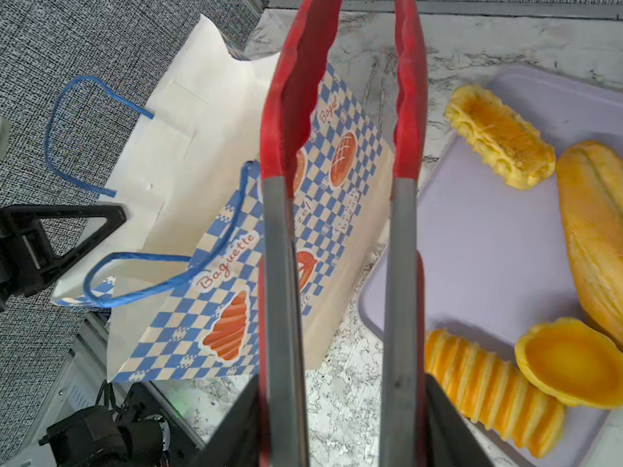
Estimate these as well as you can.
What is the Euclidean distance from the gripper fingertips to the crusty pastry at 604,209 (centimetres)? I'd put it at 34.7cm.
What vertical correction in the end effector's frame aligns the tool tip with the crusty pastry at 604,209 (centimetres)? It's 7.2cm down.
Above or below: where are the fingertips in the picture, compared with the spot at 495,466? The fingertips appear above the spot at 495,466 in the picture.
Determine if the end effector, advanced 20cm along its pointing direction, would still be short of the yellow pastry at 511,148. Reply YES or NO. YES.
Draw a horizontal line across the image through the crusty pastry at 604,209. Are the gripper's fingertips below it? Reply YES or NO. YES.
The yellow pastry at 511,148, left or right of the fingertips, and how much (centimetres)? 19.7cm right, roughly.
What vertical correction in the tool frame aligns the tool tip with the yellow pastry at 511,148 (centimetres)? You'd move 4.6cm down.
